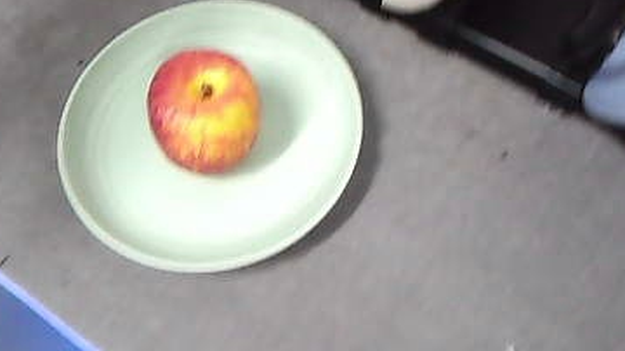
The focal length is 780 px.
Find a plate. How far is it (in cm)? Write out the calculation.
Position in the image: (276, 155)
Endpoints: (58, 136), (361, 136)
Span in pixels = 361 - 58 = 303 px
True span ≈ 19.8 cm
Distance from the camera = focal length * true span / span in pixels = 780 * 19.8 / 303 = 51.0 cm
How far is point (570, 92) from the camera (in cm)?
48.0
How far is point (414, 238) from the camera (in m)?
0.482
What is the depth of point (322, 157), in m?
0.502
